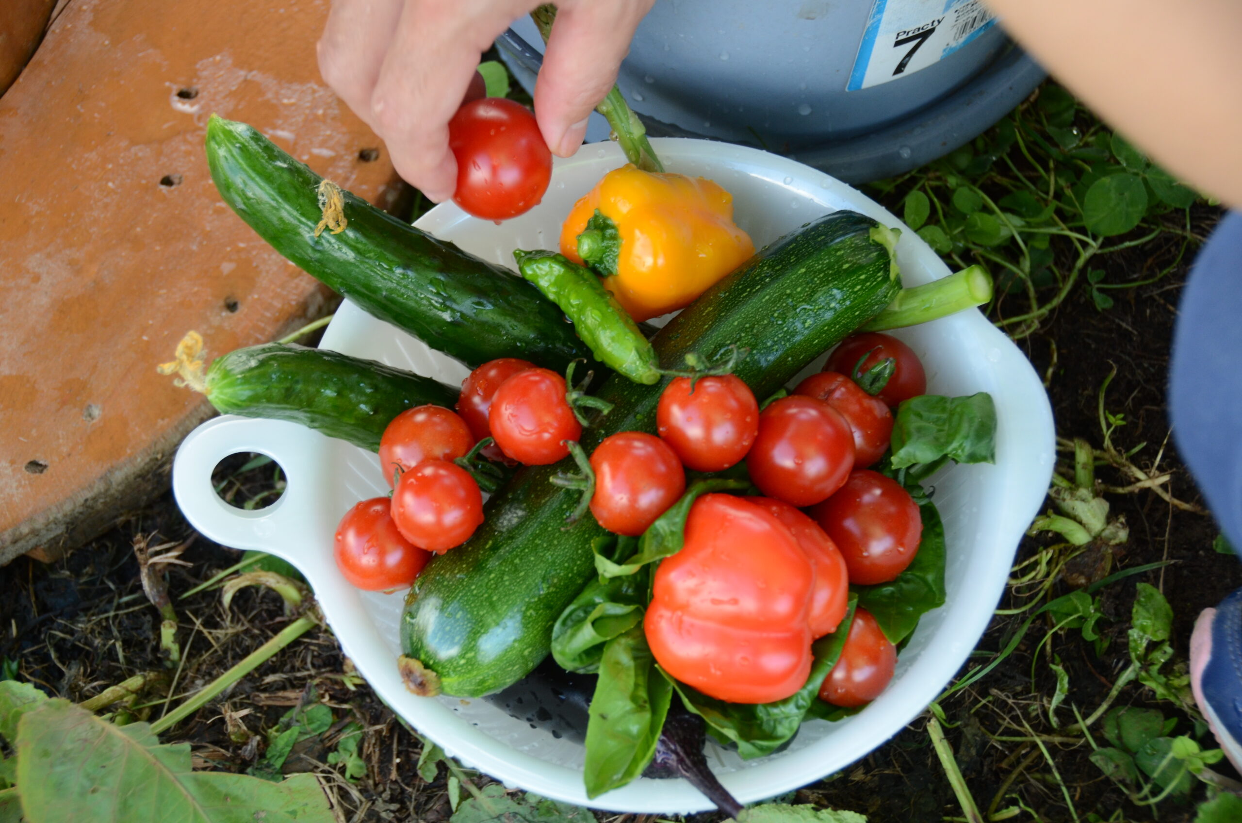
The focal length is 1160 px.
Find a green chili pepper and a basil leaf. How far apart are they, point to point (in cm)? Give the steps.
Green chili pepper: pixel (593, 313), depth ≈ 35.5 cm
Basil leaf: pixel (769, 715), depth ≈ 32.0 cm
Gap in the image plane ≈ 12.4 cm
Depth gap = 35.5 − 32.0 = 3.5 cm
Distance = √(gap in the image plane² + depth gap²) = √(12.4² + 3.5²) = 12.9 cm
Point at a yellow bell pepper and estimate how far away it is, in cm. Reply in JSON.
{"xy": [655, 239], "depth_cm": 37.1}
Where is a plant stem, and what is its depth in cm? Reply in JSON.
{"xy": [236, 673], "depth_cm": 44.0}
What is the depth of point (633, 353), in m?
0.346
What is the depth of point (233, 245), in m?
0.452
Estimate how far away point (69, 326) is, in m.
0.440
